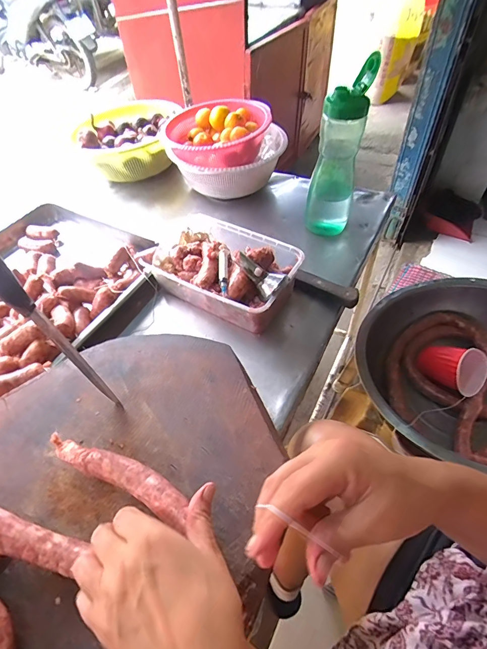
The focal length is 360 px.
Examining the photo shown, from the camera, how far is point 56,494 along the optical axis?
0.372 metres

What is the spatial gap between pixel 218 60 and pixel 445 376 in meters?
1.489

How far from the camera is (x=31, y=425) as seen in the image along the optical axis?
0.426 meters

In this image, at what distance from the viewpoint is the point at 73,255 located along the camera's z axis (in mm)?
792

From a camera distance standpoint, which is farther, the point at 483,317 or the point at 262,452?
the point at 483,317

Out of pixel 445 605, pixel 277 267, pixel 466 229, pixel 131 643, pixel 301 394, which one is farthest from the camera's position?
pixel 466 229

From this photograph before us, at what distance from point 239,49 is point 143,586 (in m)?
1.659

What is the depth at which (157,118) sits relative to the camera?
94.1 cm

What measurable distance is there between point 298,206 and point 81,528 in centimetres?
70.0

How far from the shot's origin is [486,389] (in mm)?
759

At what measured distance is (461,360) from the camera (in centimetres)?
71.0

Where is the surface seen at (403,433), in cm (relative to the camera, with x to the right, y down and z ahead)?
(31.1, 21.2, 70.2)

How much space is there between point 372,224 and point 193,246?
1.242 ft

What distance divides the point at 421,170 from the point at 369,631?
167.8cm

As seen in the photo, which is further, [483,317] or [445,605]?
[483,317]

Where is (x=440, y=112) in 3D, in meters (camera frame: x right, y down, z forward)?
(0.729, -0.783, 1.328)

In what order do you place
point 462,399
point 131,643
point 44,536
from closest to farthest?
point 131,643, point 44,536, point 462,399

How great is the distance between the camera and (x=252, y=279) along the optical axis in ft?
1.823

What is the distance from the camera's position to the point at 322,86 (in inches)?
81.28

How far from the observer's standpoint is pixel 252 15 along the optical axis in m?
1.768

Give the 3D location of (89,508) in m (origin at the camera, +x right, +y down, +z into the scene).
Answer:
(-0.155, 0.185, 0.361)

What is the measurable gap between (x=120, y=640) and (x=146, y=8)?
6.065ft

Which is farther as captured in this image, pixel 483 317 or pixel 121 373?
pixel 483 317
